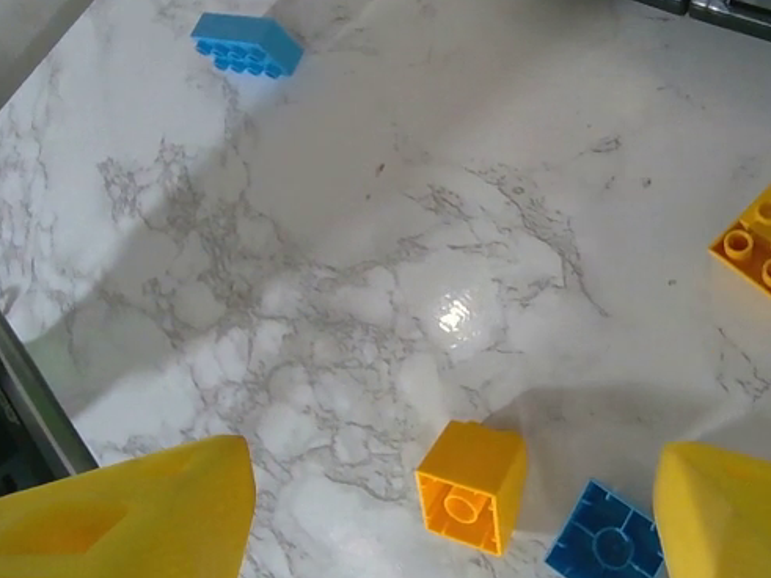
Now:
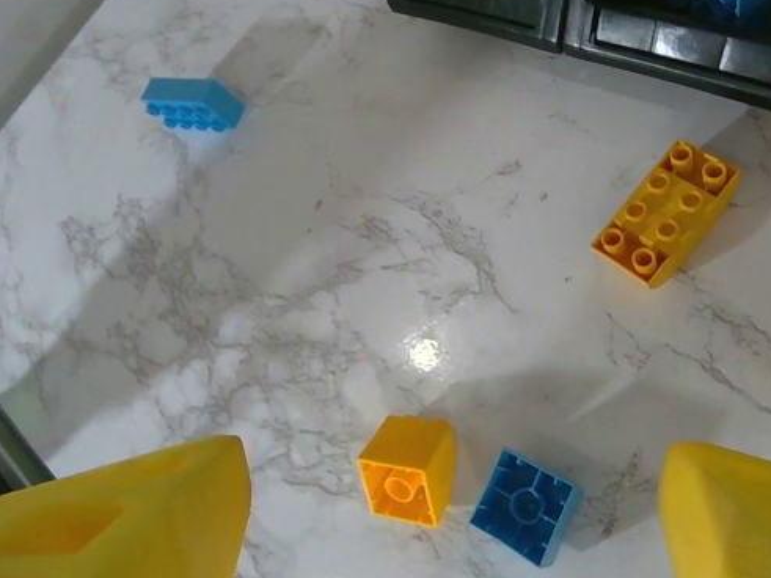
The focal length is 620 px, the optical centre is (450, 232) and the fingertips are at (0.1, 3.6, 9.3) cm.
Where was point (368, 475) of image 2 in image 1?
[426, 489]
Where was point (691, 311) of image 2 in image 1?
out of view
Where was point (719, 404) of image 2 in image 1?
out of view
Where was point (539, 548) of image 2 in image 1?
out of view
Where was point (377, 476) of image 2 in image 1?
[436, 491]
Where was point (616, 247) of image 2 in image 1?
[742, 253]
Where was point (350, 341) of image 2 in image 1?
[409, 328]
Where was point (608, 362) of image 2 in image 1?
[717, 386]
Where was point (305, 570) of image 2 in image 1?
out of view
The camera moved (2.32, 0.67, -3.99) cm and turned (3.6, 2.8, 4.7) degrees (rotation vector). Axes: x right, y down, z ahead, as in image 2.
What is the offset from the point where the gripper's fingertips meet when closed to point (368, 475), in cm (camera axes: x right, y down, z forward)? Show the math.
Same point in image 1: (426, 489)
Lens distortion: small
With the camera's turn undone = (426, 489) rotated by (-3.6, -2.8, -4.7) degrees = (418, 539)
Shift in y = 539 - 475 = 64 px
Pixels from centre = 539 - 232 = 307 px
Depth = (focal length · move down - pixels from centre · move ahead) / shift = (620 · 0.67 - 307 · (-3.99)) / 64 = (415.4 - (-1224.93)) / 64 = 1640.33 / 64 = 25.6 cm
Right of the camera = (x - centre x) · depth / focal length = (368 - 450) · 25.6 / 620 = -3.4 cm
Down from the camera = (y - centre y) · depth / focal length = (475 - 232) · 25.6 / 620 = 10.0 cm
From the fingertips = (right, down, depth) - fingertips = (-3.4, 10.0, 25.6) - (0.1, 3.6, 9.3) = (-3.5, 6.4, 16.3) cm
Between the fingers? no
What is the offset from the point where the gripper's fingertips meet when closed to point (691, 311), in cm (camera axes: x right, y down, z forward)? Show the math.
Same point in image 1: out of view, so can't triangulate
Depth by eye ≈ 26.0 cm
Right of the camera = (x - centre x) · depth / focal length = (691 - 450) · 26.0 / 620 = 10.1 cm
Down from the camera = (y - centre y) · depth / focal length = (311 - 232) · 26.0 / 620 = 3.3 cm
From the fingertips = (right, down, depth) - fingertips = (10.1, 3.3, 26.0) - (0.1, 3.6, 9.3) = (10.0, -0.3, 16.7) cm
Between the fingers? no
